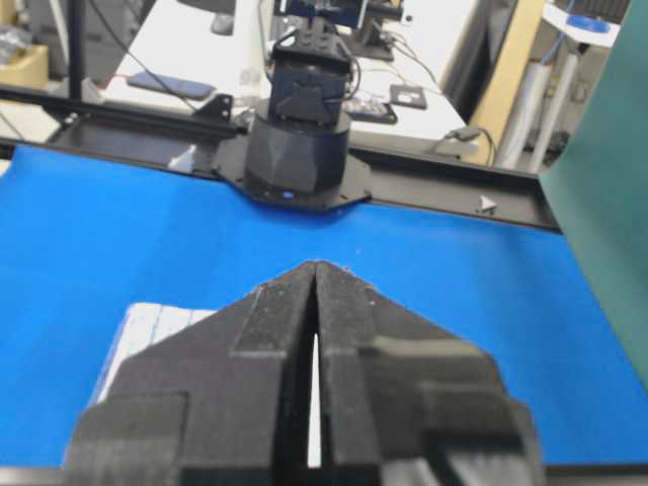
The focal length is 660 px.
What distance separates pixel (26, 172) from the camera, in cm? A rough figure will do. 78 centimetres
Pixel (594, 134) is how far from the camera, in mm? 724 millimetres
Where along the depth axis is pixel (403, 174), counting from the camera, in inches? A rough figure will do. 38 inches
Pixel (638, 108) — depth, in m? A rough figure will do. 0.63 metres
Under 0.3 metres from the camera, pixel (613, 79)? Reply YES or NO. NO
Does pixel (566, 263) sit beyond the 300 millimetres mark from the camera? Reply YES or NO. YES
